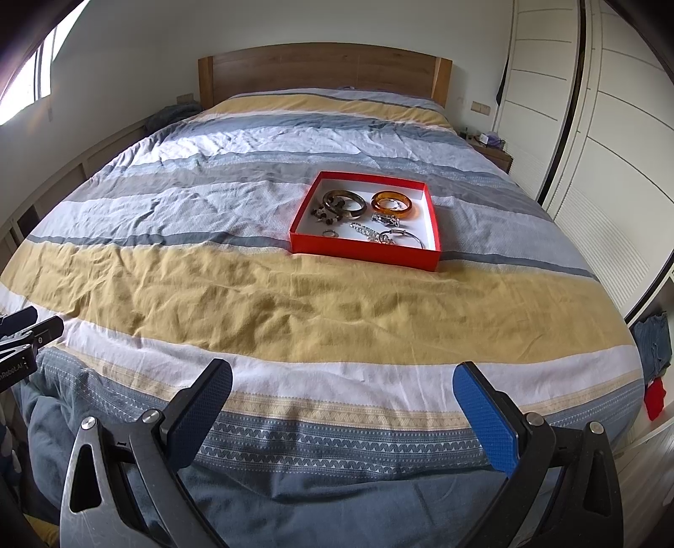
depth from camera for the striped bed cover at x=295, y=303 29.6 centimetres.
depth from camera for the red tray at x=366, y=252 33.9 centimetres.
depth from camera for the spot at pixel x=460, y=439 18.5 centimetres.
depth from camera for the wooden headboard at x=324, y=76 135.9 centimetres.
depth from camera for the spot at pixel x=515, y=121 128.6 centimetres.
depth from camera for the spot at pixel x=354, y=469 18.2 centimetres.
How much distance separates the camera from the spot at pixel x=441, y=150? 83.0 centimetres.
